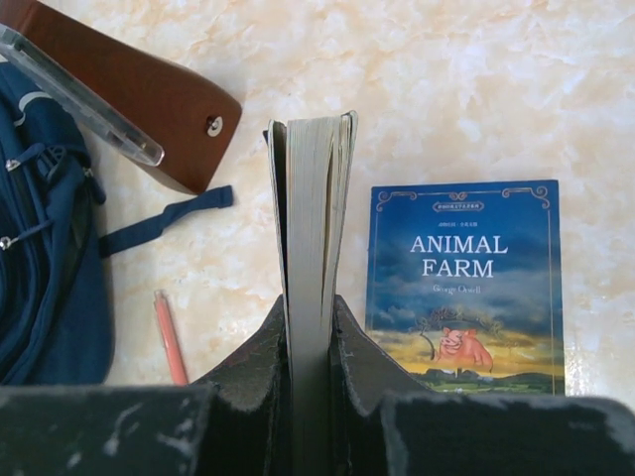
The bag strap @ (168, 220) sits 432 millimeters from the camera.
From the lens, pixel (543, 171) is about 337 millimeters away.
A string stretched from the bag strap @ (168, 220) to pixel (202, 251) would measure 47 millimeters.
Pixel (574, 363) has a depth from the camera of 303 millimeters.
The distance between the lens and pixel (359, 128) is 398 millimeters.
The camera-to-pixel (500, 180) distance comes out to 347 millimeters.
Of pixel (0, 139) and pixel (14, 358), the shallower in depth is pixel (14, 358).
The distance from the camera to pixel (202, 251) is 428 millimeters.
